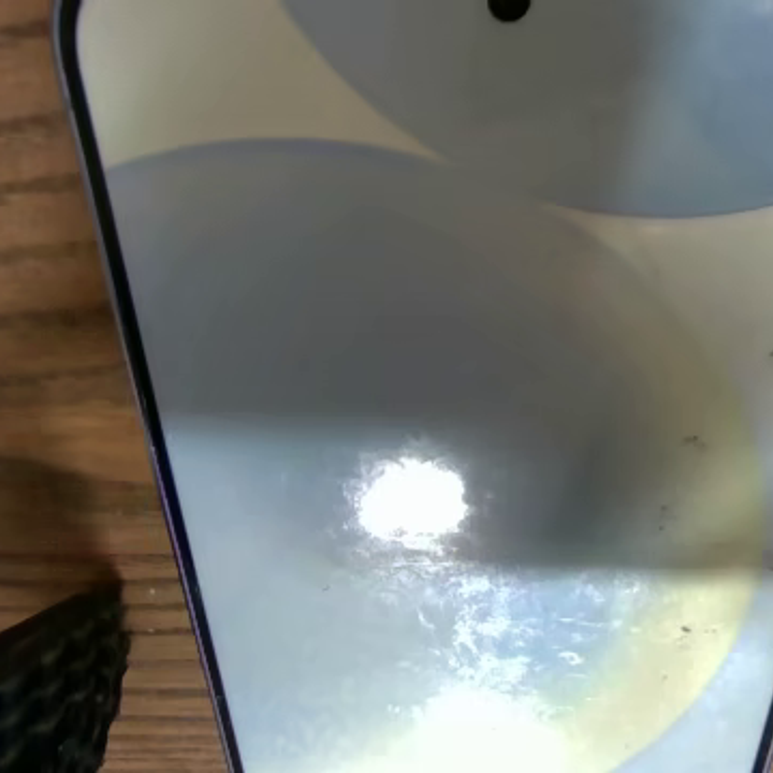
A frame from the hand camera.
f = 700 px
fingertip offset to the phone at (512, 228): right: 6mm, up: 57mm, back: 6mm
